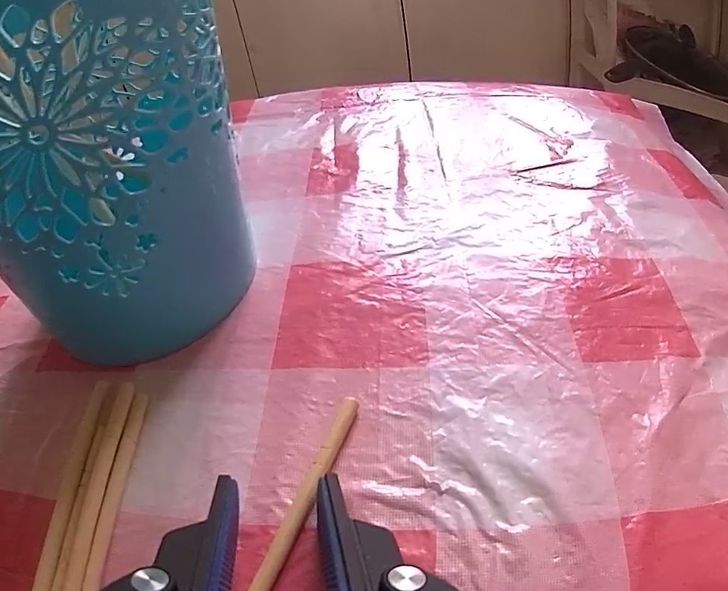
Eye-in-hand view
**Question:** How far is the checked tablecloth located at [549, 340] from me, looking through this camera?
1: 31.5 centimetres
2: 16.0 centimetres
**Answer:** 2

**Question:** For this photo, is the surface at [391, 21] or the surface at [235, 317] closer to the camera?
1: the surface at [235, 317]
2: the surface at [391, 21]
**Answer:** 1

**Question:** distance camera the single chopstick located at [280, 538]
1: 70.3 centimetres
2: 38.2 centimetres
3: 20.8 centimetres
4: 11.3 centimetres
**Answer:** 4

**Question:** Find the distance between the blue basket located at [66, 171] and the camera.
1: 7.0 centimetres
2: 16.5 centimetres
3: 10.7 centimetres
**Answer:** 3

